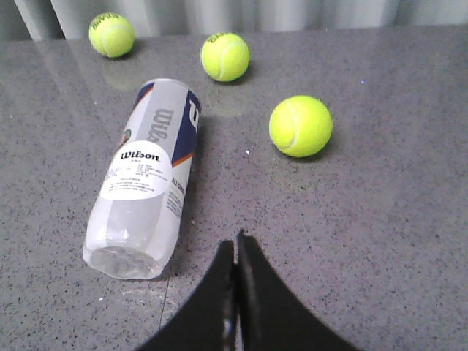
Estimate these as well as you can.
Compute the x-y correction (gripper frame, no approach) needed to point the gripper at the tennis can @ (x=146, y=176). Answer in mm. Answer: Left by 76 mm, down by 44 mm.
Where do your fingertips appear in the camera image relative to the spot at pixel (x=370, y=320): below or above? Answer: Above.
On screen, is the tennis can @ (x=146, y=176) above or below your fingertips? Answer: Above.
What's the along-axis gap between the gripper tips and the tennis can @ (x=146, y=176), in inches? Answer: ~7.2 in.
